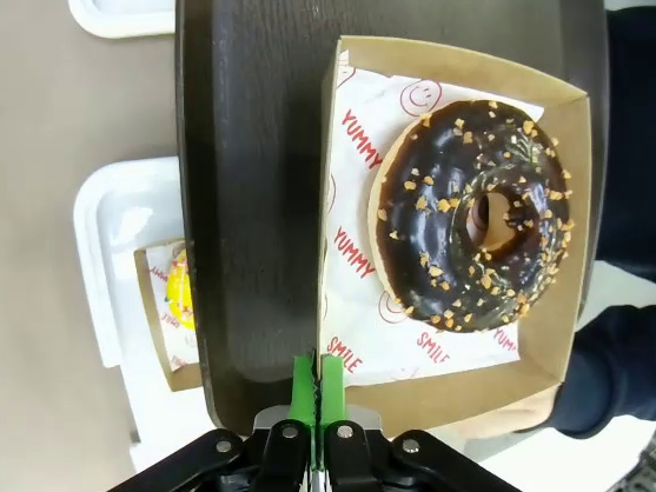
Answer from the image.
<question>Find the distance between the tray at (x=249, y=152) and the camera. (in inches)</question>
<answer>6.9in.</answer>
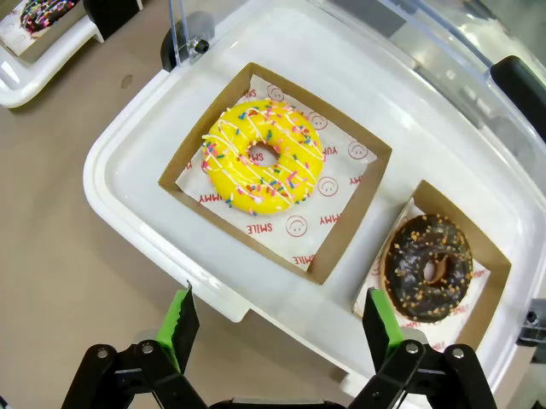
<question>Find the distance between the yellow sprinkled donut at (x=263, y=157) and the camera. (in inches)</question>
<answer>9.7in.</answer>
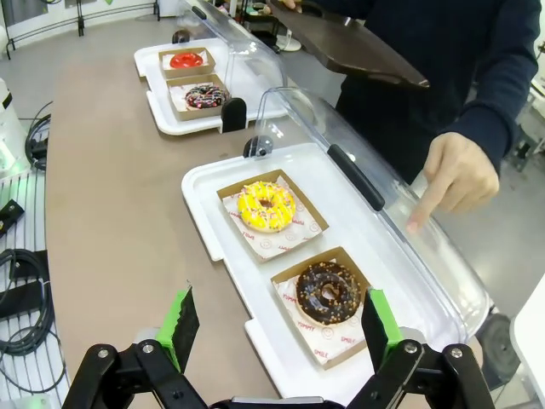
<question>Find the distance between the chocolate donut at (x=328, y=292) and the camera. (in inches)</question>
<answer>16.9in.</answer>
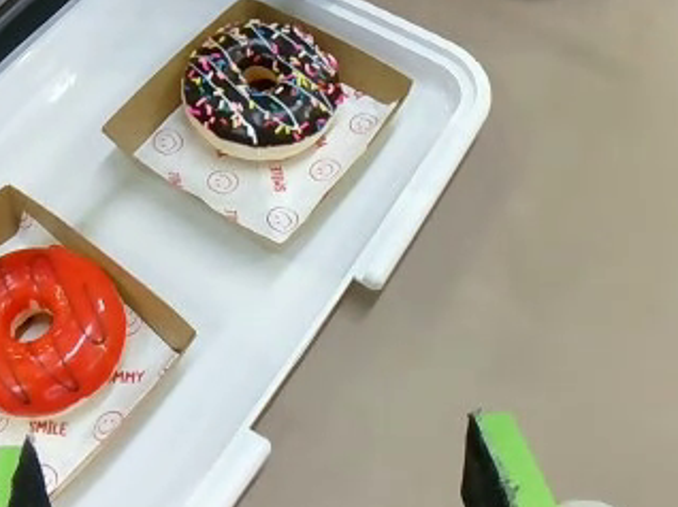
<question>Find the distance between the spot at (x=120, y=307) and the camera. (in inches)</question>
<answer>14.8in.</answer>
